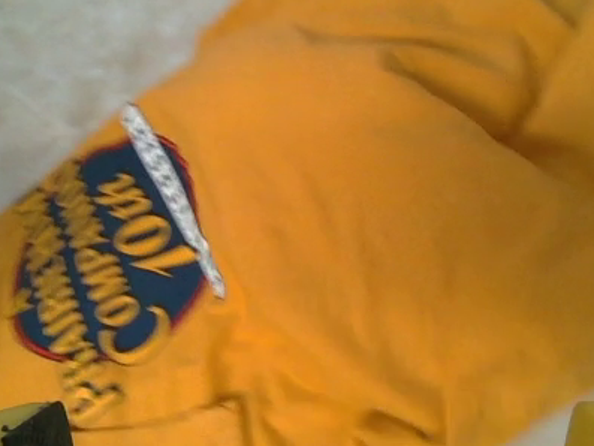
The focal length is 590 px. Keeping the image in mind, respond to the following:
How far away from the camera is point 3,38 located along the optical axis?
599mm

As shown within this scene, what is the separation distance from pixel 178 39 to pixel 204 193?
0.623 feet

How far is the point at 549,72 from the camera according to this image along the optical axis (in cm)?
30.5

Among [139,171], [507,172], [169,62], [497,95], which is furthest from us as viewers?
[169,62]

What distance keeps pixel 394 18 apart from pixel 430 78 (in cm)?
6.1

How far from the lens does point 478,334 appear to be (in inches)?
9.73

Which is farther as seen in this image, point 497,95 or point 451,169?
point 497,95

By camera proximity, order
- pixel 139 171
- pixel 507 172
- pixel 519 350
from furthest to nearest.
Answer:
pixel 139 171, pixel 507 172, pixel 519 350

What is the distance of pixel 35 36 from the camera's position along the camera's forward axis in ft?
1.879

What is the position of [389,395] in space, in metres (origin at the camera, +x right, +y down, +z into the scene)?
(0.041, 0.076, 0.259)

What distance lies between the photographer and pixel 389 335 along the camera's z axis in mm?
262

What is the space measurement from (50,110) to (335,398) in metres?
0.370

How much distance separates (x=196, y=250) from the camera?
1.186 feet

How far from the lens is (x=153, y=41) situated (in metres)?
0.490

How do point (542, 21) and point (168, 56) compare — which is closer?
point (542, 21)

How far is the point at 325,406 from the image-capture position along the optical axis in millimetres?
286

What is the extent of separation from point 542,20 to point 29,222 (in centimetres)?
36.2

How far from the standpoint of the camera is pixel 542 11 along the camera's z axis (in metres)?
0.320

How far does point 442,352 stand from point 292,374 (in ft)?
0.268

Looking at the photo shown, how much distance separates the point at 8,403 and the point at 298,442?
194mm

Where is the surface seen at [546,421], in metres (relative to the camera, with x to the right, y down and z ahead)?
(0.108, 0.086, 0.252)

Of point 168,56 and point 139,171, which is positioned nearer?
point 139,171

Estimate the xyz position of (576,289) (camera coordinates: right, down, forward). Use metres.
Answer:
(0.119, 0.028, 0.246)
